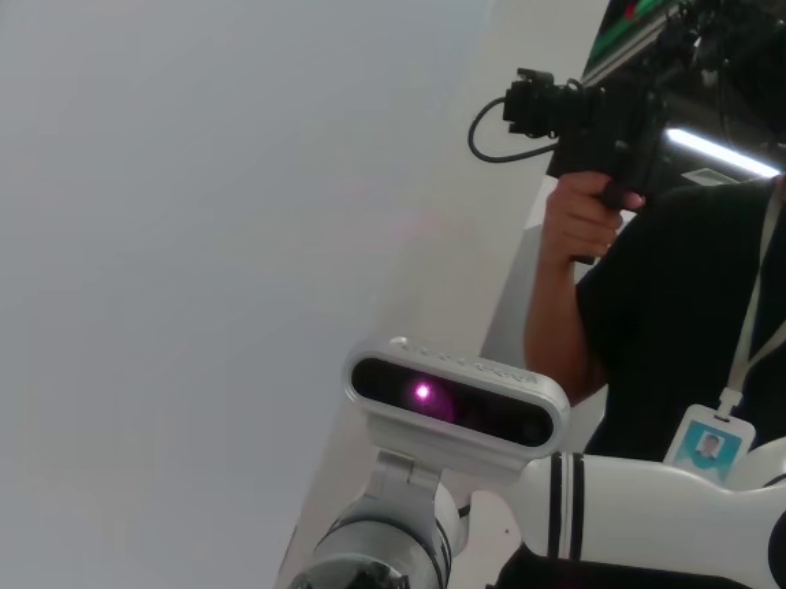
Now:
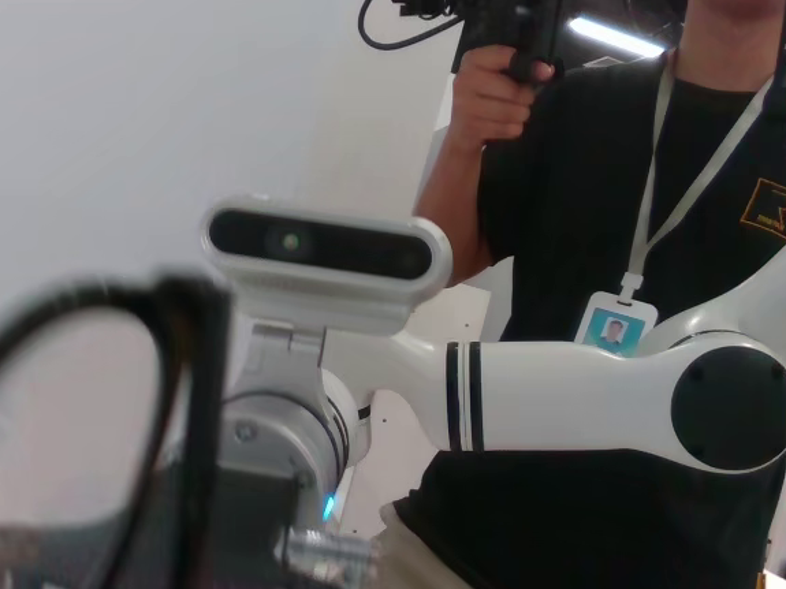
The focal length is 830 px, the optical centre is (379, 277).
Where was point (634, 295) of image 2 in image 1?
[733, 412]
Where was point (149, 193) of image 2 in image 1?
[269, 274]
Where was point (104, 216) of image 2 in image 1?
[227, 292]
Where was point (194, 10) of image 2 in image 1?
[325, 115]
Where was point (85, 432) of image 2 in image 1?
[188, 491]
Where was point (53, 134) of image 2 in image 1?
[192, 217]
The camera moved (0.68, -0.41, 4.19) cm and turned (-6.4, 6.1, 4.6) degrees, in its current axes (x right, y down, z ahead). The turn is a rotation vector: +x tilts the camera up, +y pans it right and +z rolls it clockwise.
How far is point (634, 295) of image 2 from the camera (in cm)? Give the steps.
In image 1: (733, 412)
Lens distortion: small
With the camera's turn undone = (733, 412) rotated by (6.4, -6.1, -4.6) degrees = (635, 291)
Parallax in y = 291 - 295 = -4 px, too small to triangulate
Depth by eye ~ 76.4 cm
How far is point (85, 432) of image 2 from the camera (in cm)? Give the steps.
In image 1: (188, 491)
Lens distortion: small
With the camera's turn undone = (188, 491) rotated by (6.4, -6.1, -4.6) degrees = (112, 417)
Parallax in x = 112 - 85 = 27 px
Pixels from centre = 112 - 379 = -267 px
Depth = (focal length * move right - pixels from centre * move ahead) / parallax = (830 * 0.68 - (-267) * 4.19) / 27 = (564.4 - (-1118.73)) / 27 = 1683.13 / 27 = 62.3 cm
